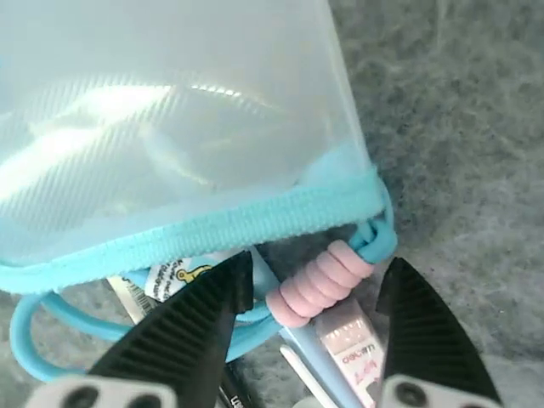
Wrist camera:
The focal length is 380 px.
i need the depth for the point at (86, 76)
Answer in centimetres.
12.2

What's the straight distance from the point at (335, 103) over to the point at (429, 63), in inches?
1.1

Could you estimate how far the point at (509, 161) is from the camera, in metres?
0.110

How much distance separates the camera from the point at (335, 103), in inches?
4.3

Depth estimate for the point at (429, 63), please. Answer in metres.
0.105

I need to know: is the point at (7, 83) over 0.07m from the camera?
Yes.

